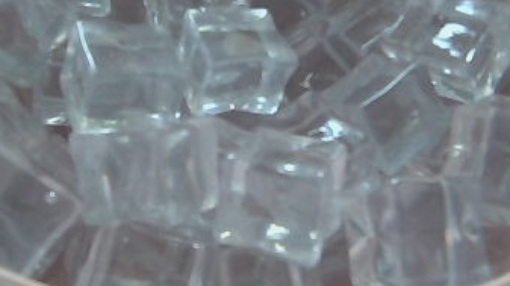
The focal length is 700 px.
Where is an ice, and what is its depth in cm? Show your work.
Pixel: (239, 64)
Edge pixels: (183, 59), (297, 59)
Apparent size = 297 - 183 = 114 px
Real size: about 2.9 cm
Depth = focal length * real size / apparent size = 700 * 2.9 / 114 = 17.8 cm
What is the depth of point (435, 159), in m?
0.17
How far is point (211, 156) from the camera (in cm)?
15.3
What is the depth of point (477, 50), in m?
0.17
